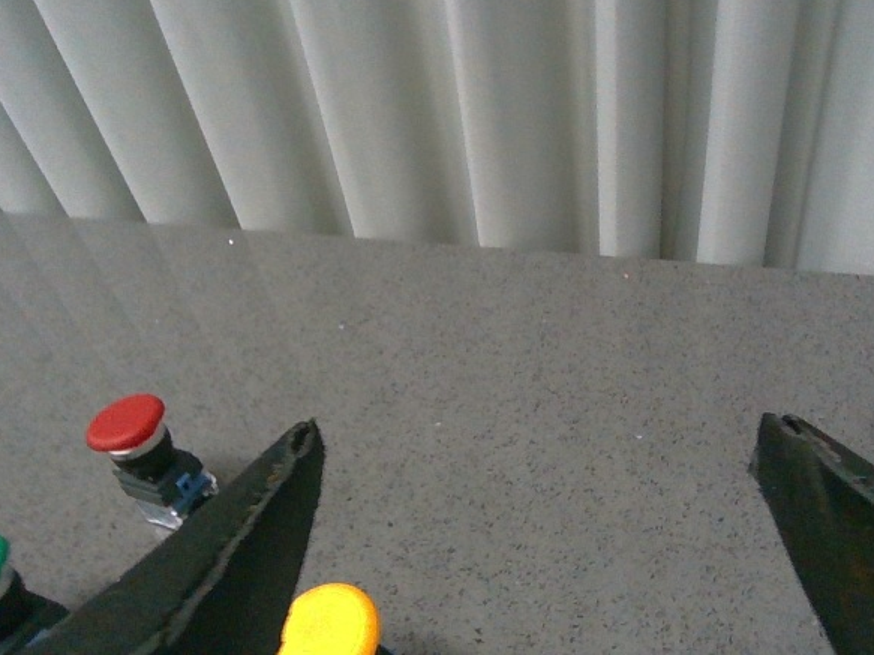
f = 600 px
Aiming the end effector at the yellow button at (332,621) requires, in the camera image, a move down.
In the left-right direction, the yellow button at (332,621) is displaced from the claw by six centimetres left.
Looking down the gripper's axis, the fingertips are behind the yellow button at (332,621) by five centimetres.
